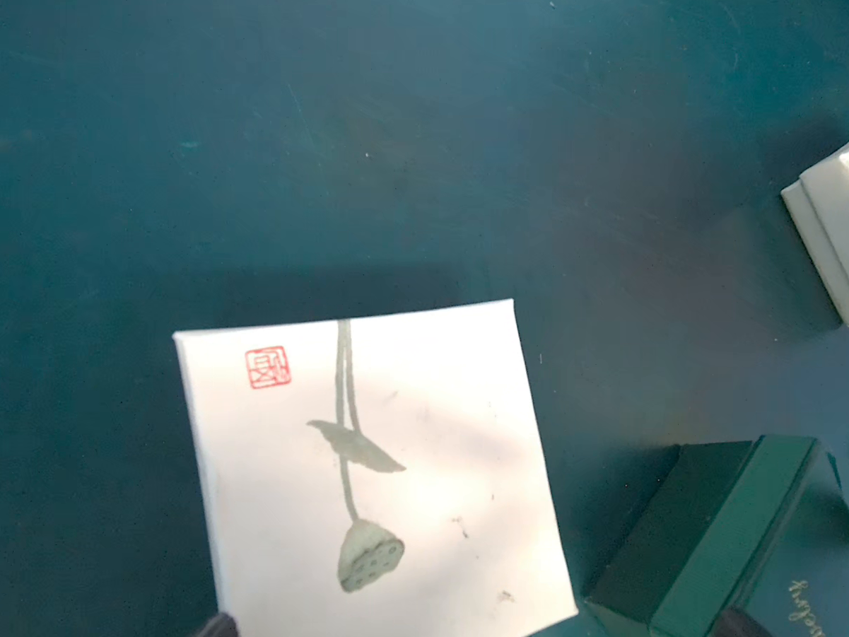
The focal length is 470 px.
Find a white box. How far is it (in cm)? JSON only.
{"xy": [387, 556], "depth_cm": 11.3}
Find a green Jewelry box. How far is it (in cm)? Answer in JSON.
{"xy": [746, 535], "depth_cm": 14.8}
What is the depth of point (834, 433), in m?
0.247
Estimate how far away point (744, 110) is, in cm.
26.2
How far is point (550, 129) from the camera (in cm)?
20.2
